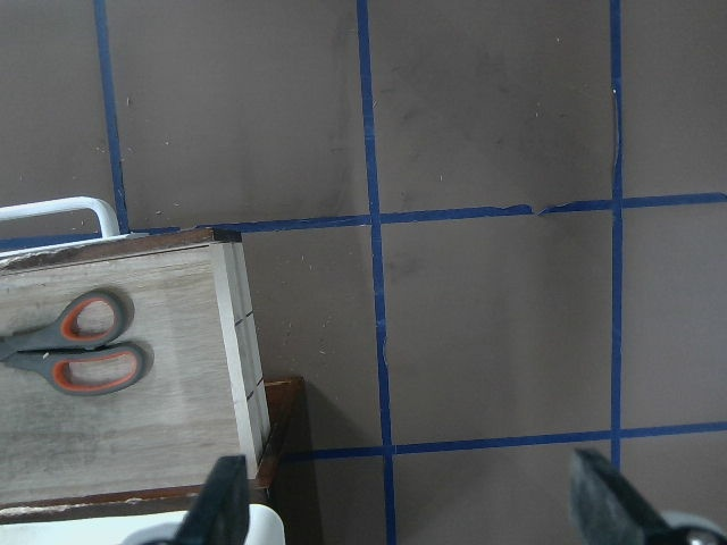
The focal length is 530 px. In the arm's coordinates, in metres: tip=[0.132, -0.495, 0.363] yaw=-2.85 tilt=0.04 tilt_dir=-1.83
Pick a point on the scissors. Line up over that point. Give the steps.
Scissors: pixel (72, 357)
Where the gripper would land: (373, 307)
Error right in the image ≈ -0.228 m
Error up in the image ≈ -0.013 m
Image right, in the arm's axes = (cos(yaw), sin(yaw)) = (cos(-2.85), sin(-2.85)) = (-0.958, -0.287)
Image up, in the arm's axes = (-sin(yaw), cos(yaw)) = (0.287, -0.958)
Move = error right × image right + error up × image up = -0.228 × (-0.958, -0.287) + (-0.013) × (0.287, -0.958) = (0.215, 0.078) m
Target = tip + move = (0.132, -0.495) + (0.215, 0.078) = (0.347, -0.417) m
Length of the move = √(0.215² + 0.078²) = 0.229 m
Lined up to begin with (within 0.02 m)? 0.229 ≥ 0.02, so no
